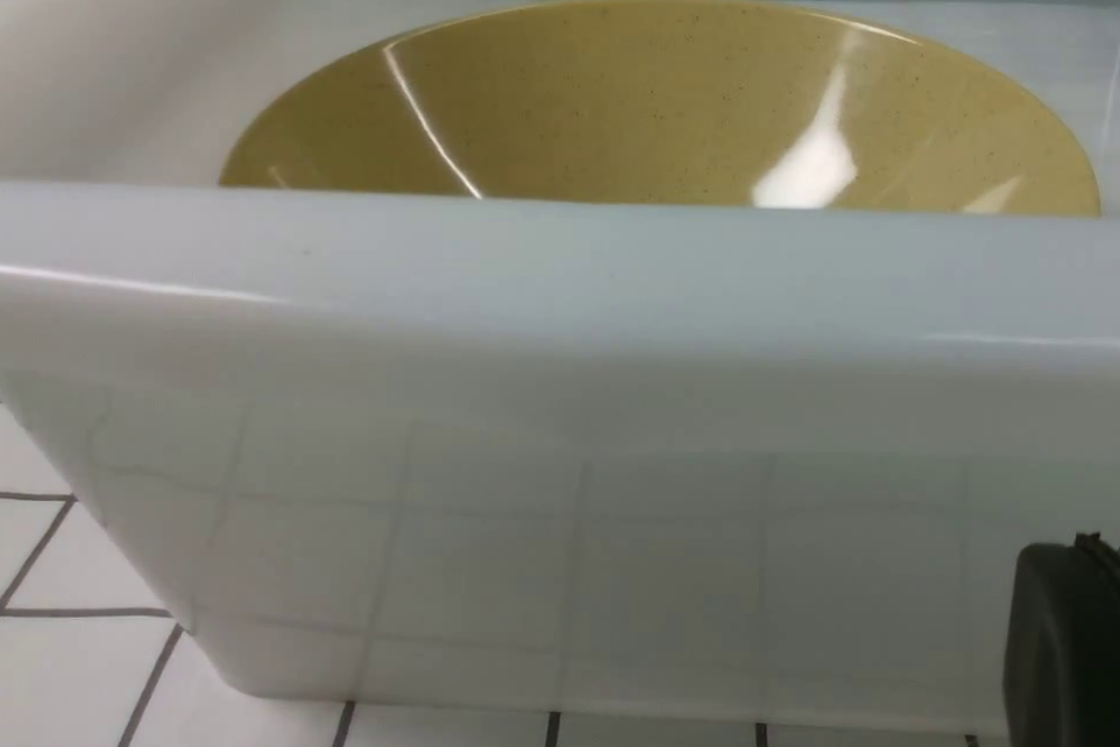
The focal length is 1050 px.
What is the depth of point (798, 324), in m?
0.116
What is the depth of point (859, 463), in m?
0.158
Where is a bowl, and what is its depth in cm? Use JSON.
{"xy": [617, 99], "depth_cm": 36.3}
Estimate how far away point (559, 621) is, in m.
0.205
